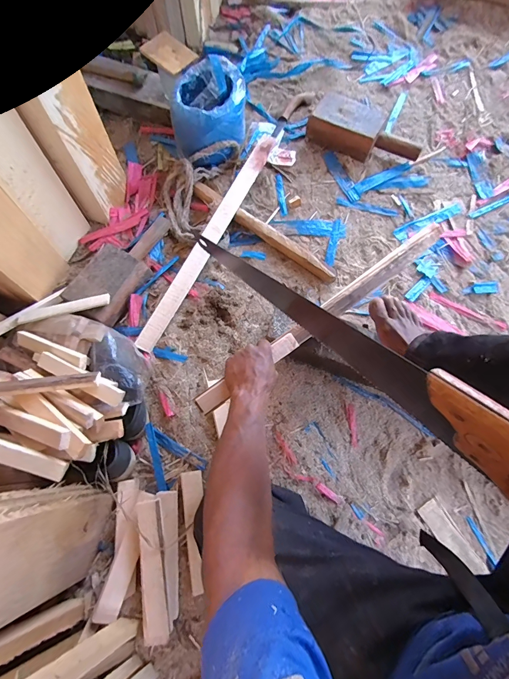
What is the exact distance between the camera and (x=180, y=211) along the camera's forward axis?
2.751 ft

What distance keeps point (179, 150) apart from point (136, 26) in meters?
0.542

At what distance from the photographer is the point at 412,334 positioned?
0.586 m

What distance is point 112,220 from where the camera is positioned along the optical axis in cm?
84.8

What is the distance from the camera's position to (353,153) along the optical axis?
2.833ft

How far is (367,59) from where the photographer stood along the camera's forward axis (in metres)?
0.997

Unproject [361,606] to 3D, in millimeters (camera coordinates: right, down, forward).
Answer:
(129, 321, 398)

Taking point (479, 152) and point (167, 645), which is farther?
point (479, 152)

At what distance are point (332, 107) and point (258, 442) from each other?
2.849 ft

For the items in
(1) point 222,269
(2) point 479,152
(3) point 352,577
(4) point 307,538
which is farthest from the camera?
(2) point 479,152

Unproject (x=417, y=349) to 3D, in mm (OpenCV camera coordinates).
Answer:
(244, 14, 495)

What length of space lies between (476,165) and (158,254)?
0.873 meters

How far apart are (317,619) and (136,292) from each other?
663 millimetres

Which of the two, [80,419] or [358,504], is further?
[358,504]

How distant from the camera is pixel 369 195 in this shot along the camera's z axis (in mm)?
851

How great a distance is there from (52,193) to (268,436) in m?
0.700

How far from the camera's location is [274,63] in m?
1.003

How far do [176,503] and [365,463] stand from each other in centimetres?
37.9

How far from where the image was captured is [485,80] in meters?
0.980

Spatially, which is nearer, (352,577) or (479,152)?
(352,577)

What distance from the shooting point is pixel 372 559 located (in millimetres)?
446

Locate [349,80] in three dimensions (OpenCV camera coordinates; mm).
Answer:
(279, -760, 975)

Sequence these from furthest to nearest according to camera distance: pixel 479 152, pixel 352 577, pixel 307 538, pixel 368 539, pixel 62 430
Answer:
1. pixel 479 152
2. pixel 368 539
3. pixel 62 430
4. pixel 307 538
5. pixel 352 577
